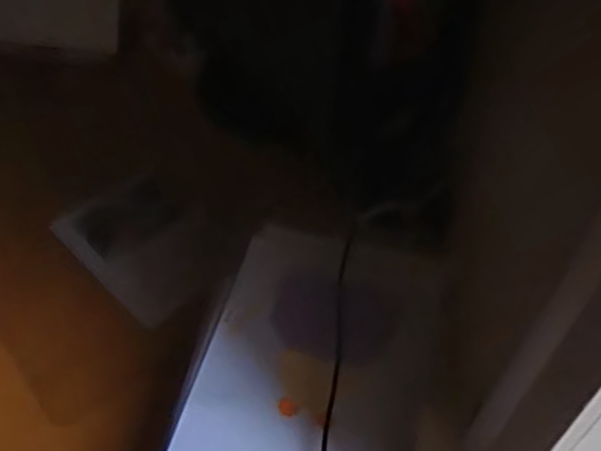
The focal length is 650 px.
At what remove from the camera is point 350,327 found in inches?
20.99

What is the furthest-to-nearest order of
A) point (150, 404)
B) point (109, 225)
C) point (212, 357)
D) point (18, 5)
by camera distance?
point (18, 5), point (109, 225), point (150, 404), point (212, 357)

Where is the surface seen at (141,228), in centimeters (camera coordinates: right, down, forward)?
(-18.9, 0.4, 76.8)

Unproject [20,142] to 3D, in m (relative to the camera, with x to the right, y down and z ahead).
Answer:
(-0.436, -0.127, 1.002)

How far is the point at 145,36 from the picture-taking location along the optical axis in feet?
3.262

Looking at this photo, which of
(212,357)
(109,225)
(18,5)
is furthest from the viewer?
(18,5)

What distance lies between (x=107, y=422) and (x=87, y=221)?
265 millimetres

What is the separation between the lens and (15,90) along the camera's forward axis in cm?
101.0

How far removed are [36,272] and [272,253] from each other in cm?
30.4

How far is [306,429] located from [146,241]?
36.4cm

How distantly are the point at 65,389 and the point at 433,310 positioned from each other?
1.193 feet

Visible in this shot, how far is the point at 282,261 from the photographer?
578 mm

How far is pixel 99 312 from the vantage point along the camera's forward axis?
2.305 ft

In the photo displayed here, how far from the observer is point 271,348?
0.520m

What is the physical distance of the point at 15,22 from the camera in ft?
3.178

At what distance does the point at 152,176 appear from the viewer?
2.660 ft

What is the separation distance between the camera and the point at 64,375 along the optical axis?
63.9cm

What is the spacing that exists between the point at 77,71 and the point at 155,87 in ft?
0.401

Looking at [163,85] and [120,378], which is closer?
[120,378]

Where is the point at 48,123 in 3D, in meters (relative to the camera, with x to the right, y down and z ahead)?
(-0.400, -0.161, 1.029)

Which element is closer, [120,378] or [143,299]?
[120,378]

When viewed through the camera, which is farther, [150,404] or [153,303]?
[153,303]
